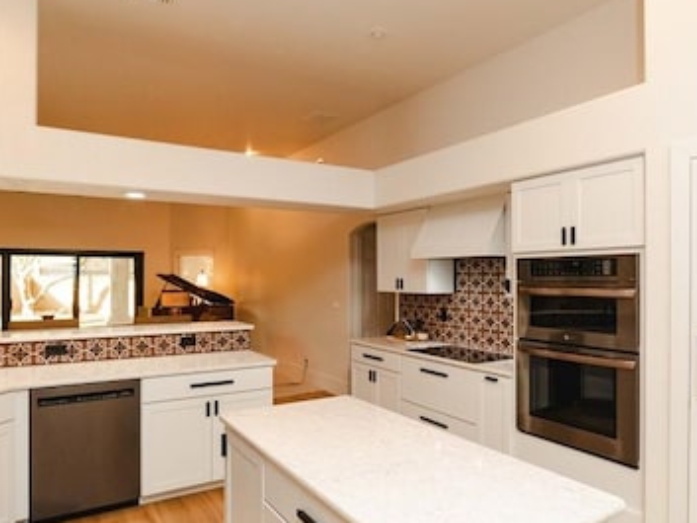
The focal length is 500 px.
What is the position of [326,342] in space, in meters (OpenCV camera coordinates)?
(-0.28, 1.06, 6.38)

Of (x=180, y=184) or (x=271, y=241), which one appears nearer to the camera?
(x=180, y=184)

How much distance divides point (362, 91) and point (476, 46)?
1274 mm

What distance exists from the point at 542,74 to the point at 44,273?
271 inches

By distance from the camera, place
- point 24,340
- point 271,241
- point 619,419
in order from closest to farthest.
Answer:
point 619,419 → point 24,340 → point 271,241

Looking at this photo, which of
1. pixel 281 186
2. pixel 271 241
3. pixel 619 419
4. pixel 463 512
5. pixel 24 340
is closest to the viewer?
pixel 463 512

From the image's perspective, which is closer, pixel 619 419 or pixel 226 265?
pixel 619 419

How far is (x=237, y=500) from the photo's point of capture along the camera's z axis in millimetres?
1974

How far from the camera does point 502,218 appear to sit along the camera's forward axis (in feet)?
12.1

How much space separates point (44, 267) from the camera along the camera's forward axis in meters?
7.21

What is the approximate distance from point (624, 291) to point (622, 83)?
1.44m

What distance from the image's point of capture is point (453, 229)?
405 centimetres

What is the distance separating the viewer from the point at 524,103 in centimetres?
388

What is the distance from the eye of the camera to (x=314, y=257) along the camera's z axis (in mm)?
6685

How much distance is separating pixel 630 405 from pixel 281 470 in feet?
6.12

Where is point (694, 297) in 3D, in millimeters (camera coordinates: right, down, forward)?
(1528, 168, 2253)

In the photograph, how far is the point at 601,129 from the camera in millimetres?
2675

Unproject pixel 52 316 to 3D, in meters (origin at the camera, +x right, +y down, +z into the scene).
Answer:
(-4.27, 0.82, 7.12)

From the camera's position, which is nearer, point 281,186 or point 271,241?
point 281,186

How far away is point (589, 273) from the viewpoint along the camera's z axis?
275 cm

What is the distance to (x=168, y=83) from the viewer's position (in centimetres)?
461

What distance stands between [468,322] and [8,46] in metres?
3.81

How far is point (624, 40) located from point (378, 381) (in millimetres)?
3038
